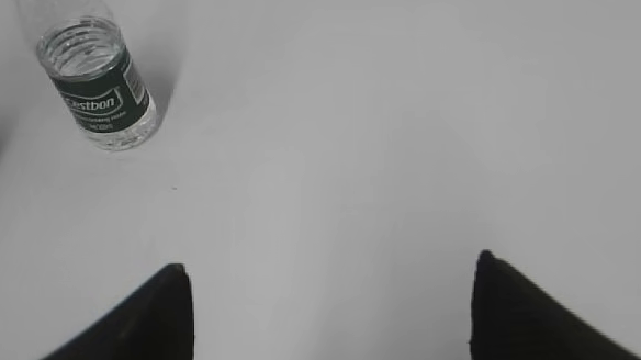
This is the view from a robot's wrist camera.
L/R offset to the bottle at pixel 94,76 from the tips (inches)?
From here, 6.0 inches to the left.
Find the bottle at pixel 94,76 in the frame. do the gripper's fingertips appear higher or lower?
In the frame, the gripper's fingertips appear lower than the bottle at pixel 94,76.
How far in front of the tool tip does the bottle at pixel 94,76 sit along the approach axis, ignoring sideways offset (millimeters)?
About 262 millimeters.
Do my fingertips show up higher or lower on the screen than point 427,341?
The fingertips are higher in the picture.
